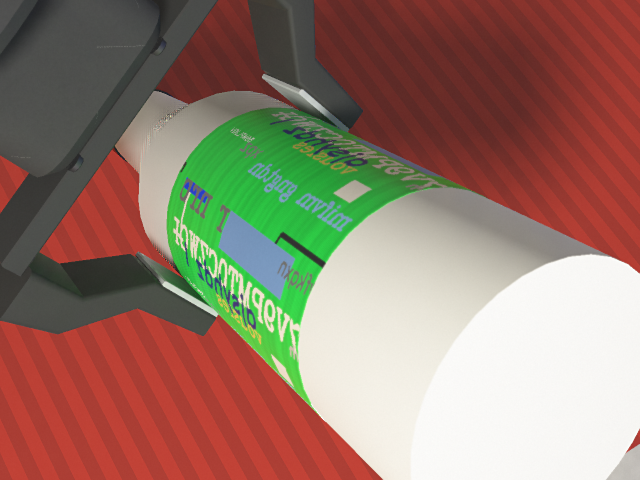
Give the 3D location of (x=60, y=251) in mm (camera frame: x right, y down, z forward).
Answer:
(-115, 5, 400)

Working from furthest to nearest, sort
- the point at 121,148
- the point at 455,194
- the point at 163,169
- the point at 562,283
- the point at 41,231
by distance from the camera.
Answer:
the point at 121,148 > the point at 163,169 > the point at 41,231 > the point at 455,194 > the point at 562,283

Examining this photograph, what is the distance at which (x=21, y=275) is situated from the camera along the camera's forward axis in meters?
0.216

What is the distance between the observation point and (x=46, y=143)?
207 millimetres

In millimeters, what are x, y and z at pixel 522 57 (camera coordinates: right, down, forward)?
(99, -90, 441)

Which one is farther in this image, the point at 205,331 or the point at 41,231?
the point at 205,331

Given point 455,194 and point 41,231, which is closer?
point 455,194

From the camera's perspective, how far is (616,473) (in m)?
1.264

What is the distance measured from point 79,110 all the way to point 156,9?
30 mm

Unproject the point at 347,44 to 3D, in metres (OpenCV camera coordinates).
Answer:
(0.014, -0.097, 0.445)

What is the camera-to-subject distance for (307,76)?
0.773 feet

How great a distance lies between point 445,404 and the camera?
15.0 cm

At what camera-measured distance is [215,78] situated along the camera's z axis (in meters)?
0.437

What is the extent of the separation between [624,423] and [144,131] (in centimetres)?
18.4

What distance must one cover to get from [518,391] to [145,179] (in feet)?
0.446

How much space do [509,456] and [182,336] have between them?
0.239 m

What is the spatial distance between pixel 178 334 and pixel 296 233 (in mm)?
207

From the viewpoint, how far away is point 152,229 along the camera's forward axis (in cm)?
25.5

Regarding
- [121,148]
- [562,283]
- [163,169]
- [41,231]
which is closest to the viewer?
[562,283]

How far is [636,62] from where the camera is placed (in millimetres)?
439

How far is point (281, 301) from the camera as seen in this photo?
7.38 inches

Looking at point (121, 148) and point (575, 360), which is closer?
point (575, 360)
